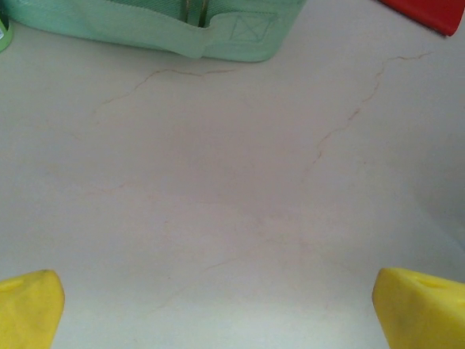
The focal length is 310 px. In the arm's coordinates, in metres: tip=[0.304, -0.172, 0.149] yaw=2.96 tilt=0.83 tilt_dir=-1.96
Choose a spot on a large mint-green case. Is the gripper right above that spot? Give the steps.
Large mint-green case: pixel (253, 13)
Spot straight below the gripper: (174, 285)
Error right in the picture: about 0.045 m
Error up in the picture: about 0.187 m
Picture right, in the arm's axes = (cos(yaw), sin(yaw)) = (cos(2.96), sin(2.96)) = (-0.984, 0.181)
Picture up, in the arm's axes = (-sin(yaw), cos(yaw)) = (-0.181, -0.984)
Move = error right * picture right + error up * picture up = 0.045 * (-0.984, 0.181) + 0.187 * (-0.181, -0.984) = (-0.078, -0.176) m
New position = tip + move = (0.304, -0.172) + (-0.078, -0.176) = (0.226, -0.348) m
Distance to move = sqrt((-0.078)^2 + (-0.176)^2) = 0.193 m
Lined up (within 0.02 m)? 0.193 >= 0.02, so no
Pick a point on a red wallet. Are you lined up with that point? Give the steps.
Red wallet: pixel (434, 2)
Spot straight below the gripper: (174, 285)
Error right in the picture: about 0.276 m
Error up in the picture: about 0.294 m
Picture right, in the arm's axes = (cos(yaw), sin(yaw)) = (cos(2.96), sin(2.96)) = (-0.984, 0.181)
Picture up, in the arm's axes = (-sin(yaw), cos(yaw)) = (-0.181, -0.984)
Move = error right * picture right + error up * picture up = 0.276 * (-0.984, 0.181) + 0.294 * (-0.181, -0.984) = (-0.325, -0.239) m
New position = tip + move = (0.304, -0.172) + (-0.325, -0.239) = (-0.021, -0.411) m
Distance to move = sqrt((-0.325)^2 + (-0.239)^2) = 0.403 m
Lined up (within 0.02 m)? 0.403 >= 0.02, so no
